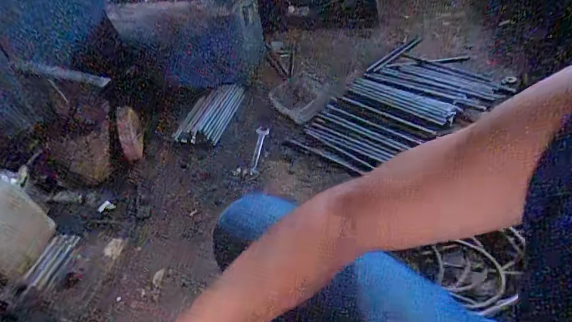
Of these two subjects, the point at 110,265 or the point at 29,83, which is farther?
the point at 29,83

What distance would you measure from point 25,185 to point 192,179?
481mm

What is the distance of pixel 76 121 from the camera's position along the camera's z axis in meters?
1.113

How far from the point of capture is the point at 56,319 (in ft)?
2.746

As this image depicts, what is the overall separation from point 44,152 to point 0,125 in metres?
0.129

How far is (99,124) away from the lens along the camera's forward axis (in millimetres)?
1133

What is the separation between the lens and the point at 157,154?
1219 mm

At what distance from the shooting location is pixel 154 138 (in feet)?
3.923

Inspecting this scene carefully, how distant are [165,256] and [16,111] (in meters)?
0.591

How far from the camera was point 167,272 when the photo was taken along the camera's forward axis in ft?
3.114

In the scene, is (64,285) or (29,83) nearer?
(64,285)

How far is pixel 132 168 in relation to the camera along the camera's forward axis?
1.207 meters

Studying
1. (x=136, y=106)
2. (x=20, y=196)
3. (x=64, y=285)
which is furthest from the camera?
(x=136, y=106)

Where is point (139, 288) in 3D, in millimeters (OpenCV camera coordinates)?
(-359, 312, 927)

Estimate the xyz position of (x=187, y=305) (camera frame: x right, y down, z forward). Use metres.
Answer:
(-0.246, 0.360, 0.942)

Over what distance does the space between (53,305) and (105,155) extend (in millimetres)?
473

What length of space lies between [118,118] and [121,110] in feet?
0.085

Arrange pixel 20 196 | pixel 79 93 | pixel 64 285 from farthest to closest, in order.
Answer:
pixel 79 93, pixel 20 196, pixel 64 285

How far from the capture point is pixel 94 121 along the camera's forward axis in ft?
3.656

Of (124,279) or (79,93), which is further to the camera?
(79,93)

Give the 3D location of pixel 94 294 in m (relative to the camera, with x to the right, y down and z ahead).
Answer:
(-0.450, 0.314, 0.887)

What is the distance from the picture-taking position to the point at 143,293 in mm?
925

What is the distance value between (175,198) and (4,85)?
1.782 feet
